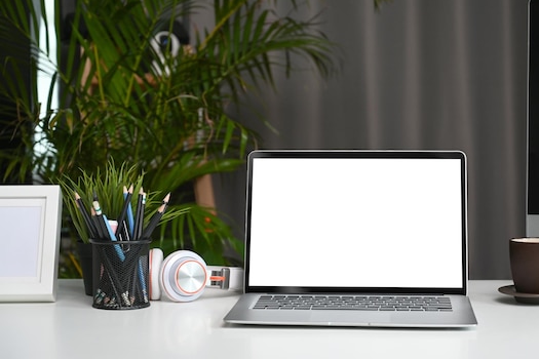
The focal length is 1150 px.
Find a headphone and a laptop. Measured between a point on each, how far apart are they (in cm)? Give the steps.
Headphone: pixel (188, 276), depth ≈ 166.7 cm
Laptop: pixel (355, 240), depth ≈ 167.5 cm
Gap across the image ≈ 24.8 cm
Depth gap = 167.5 - 166.7 = 0.8 cm
Distance = √(gap across the image² + depth gap²) = √(24.8² + 0.8²) = 24.8 cm
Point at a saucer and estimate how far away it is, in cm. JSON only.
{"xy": [536, 295], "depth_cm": 162.1}
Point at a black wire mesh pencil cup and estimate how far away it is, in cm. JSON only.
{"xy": [120, 274], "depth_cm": 160.9}
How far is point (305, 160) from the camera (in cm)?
171.4
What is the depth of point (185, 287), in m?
1.660
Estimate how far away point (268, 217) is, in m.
1.697
